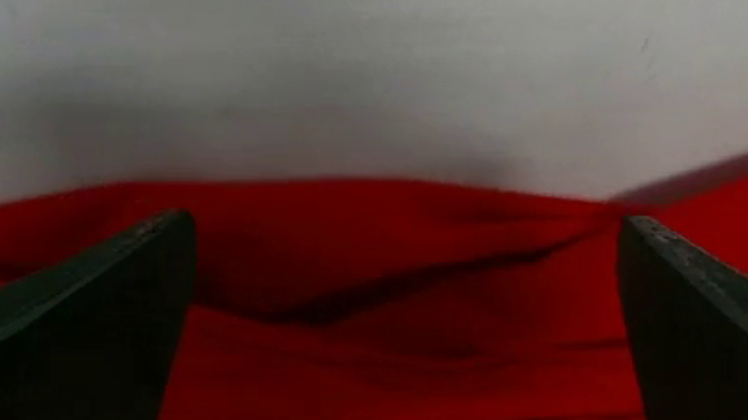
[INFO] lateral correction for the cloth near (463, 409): right
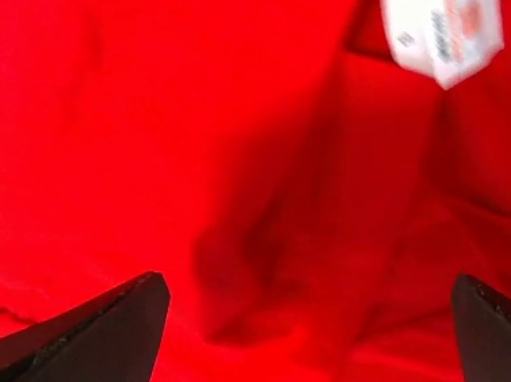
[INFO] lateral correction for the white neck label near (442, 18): right
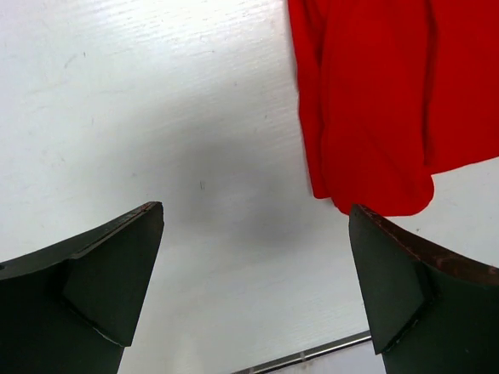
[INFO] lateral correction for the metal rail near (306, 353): right
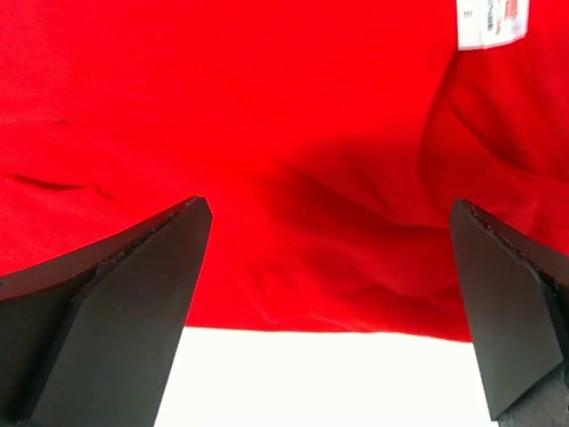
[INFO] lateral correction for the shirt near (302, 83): left
